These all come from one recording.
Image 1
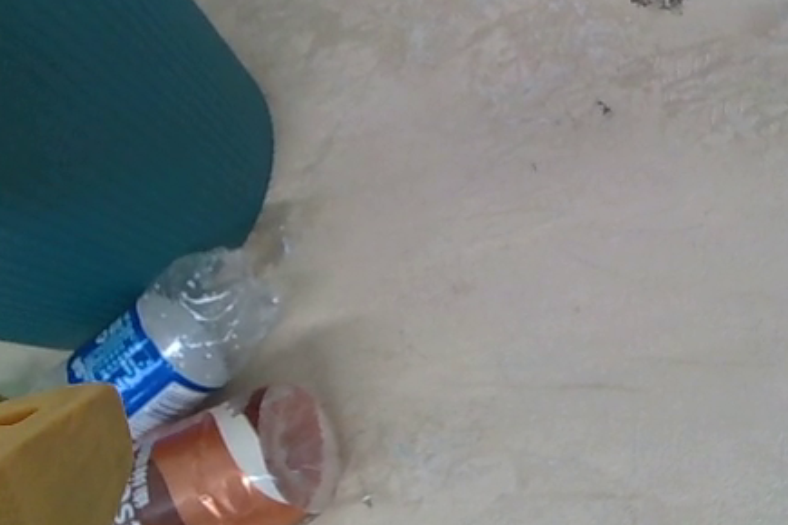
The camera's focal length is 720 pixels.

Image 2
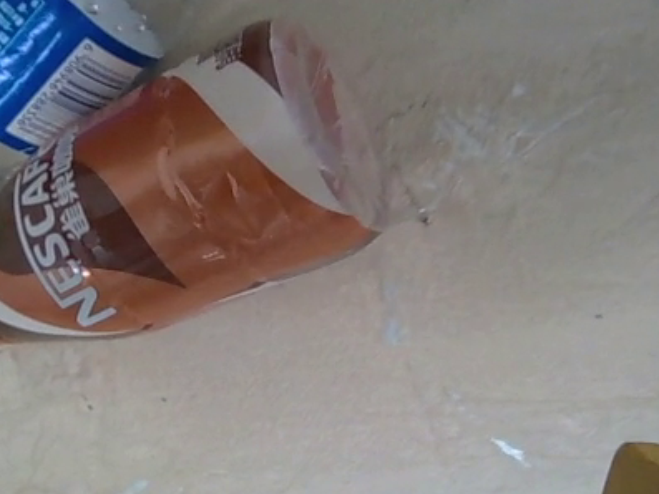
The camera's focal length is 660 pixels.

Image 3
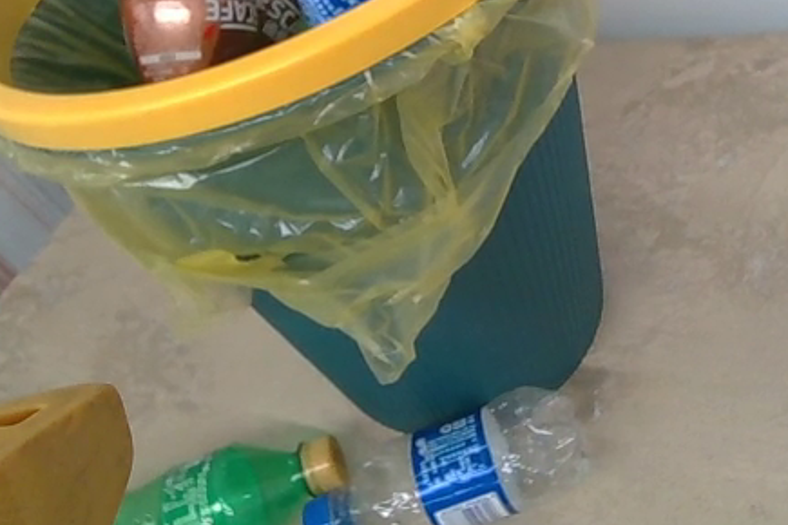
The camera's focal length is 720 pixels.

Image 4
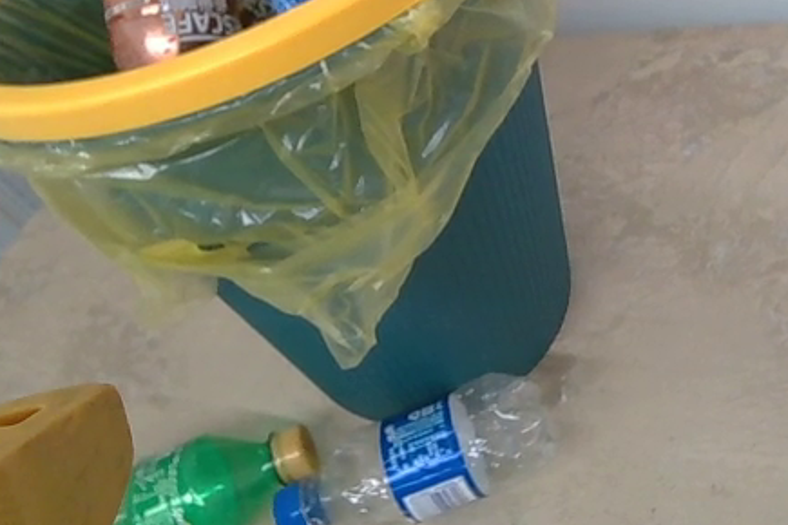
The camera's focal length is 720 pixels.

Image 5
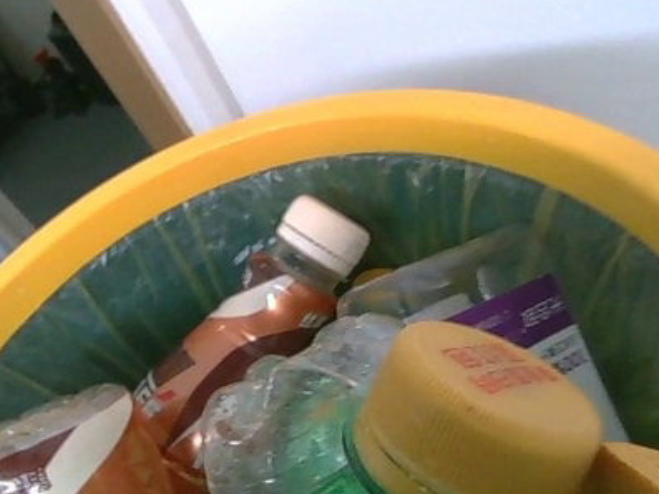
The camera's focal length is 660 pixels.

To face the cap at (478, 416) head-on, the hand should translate 0.9 inches right and 0.7 inches up.
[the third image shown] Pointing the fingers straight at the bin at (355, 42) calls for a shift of 1.4 inches left and 0.5 inches up.
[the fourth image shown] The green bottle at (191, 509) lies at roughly 15.1 inches from the camera.
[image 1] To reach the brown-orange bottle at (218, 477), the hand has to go left.
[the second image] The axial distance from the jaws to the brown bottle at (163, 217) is 2.3 inches.
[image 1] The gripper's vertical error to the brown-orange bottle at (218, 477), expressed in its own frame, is 6.1 inches down.
